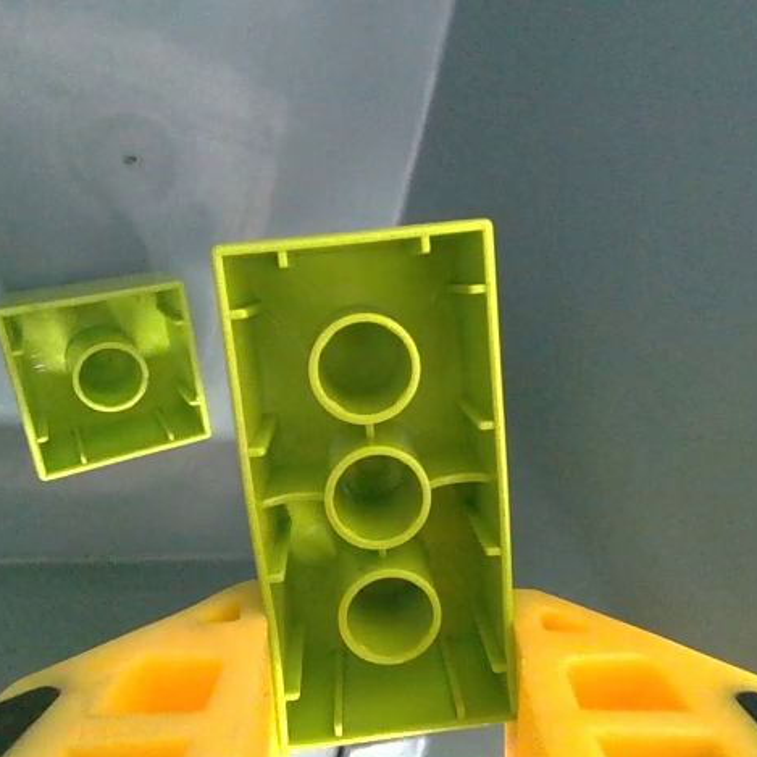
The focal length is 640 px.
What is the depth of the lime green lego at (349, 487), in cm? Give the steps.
Actual size ≈ 3.0 cm
Endpoints: (247, 498), (505, 471)
Size in pixels = √((505 - 247)² + (498 - 471)²) = 259 px
Distance from the camera = focal length × actual size / size in pixels = 640 × 3.0 / 259 = 7.4 cm
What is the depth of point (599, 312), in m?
0.110
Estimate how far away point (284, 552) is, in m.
0.080
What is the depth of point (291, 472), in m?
0.083
